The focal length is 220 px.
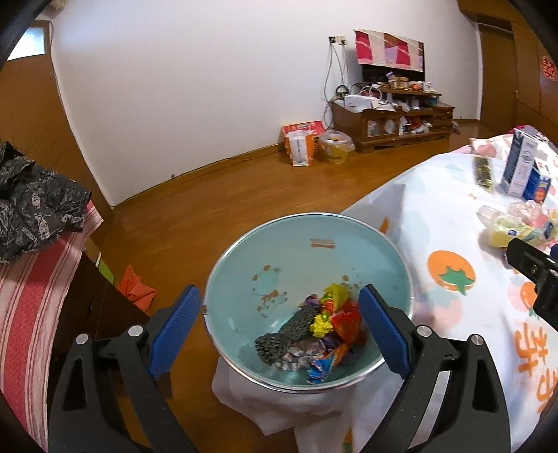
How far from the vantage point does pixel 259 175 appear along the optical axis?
64.77 inches

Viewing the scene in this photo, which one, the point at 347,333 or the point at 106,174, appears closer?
the point at 347,333

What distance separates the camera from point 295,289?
0.373 metres

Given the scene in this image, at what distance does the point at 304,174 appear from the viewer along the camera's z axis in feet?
5.082

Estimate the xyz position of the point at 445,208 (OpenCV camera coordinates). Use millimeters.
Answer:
(230, -29, 232)

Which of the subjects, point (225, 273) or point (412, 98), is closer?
point (225, 273)

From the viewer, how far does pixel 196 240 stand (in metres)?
1.233

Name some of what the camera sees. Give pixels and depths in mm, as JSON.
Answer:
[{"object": "bin", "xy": [244, 265], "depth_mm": 288}]

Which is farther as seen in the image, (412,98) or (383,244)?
(412,98)

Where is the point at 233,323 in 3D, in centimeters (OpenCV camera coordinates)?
(-5.7, 11.7, 24.7)

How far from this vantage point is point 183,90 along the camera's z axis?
1.353 metres

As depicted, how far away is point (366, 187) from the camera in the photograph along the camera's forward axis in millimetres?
1332

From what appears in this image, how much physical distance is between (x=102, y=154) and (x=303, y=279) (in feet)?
6.916

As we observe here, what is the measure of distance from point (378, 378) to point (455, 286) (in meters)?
0.121

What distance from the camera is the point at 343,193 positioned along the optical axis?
51.92 inches

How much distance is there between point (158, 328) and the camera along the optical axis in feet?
0.223

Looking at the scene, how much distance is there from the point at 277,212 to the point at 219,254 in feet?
1.397

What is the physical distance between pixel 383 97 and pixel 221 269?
1920 millimetres
